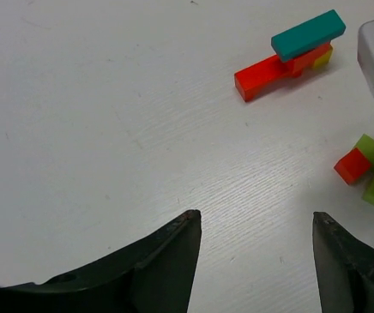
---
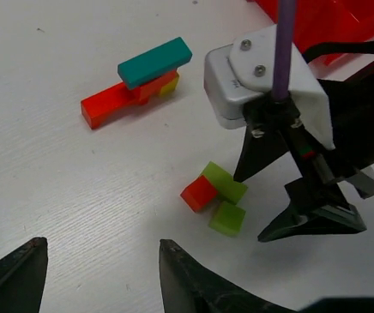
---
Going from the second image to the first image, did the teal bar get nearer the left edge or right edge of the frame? right edge
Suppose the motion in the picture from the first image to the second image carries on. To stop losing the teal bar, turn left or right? left
